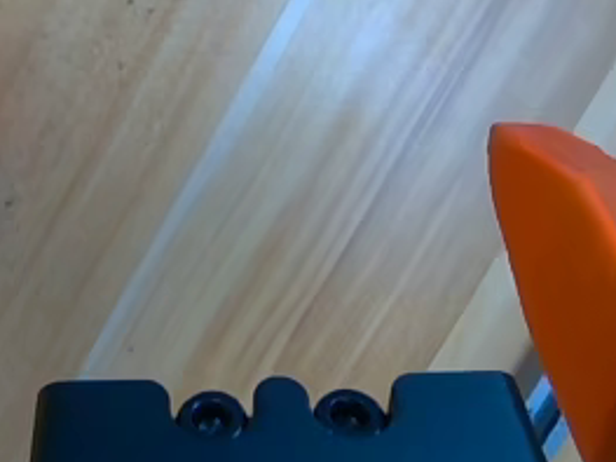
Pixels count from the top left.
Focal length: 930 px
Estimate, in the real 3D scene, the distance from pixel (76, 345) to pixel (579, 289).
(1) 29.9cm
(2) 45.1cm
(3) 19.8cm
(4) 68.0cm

(3)

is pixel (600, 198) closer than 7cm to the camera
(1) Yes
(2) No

(2)

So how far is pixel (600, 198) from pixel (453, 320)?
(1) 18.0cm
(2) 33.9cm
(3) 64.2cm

(1)

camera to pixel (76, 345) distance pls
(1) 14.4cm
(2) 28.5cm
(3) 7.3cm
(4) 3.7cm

(2)

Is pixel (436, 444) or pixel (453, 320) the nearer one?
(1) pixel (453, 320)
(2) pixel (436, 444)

(2)

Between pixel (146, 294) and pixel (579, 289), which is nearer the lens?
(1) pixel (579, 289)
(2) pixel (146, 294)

(1)

